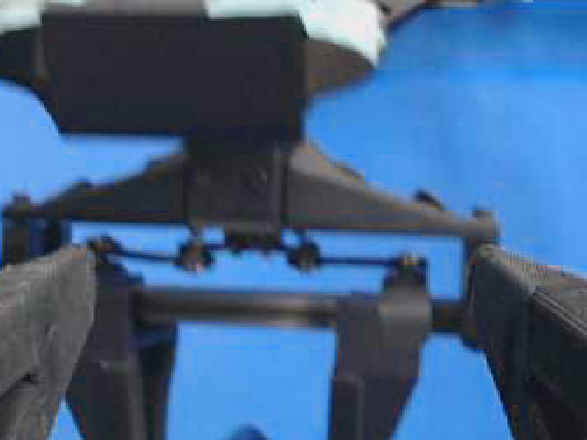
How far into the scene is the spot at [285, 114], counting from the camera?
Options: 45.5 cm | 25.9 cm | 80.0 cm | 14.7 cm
25.9 cm
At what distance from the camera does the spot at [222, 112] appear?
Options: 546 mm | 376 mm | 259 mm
259 mm
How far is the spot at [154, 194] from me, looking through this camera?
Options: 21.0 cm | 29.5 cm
29.5 cm
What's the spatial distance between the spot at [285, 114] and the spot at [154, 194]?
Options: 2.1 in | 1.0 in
2.1 in
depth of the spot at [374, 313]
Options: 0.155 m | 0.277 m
0.277 m
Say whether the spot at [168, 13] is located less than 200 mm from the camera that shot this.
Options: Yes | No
No
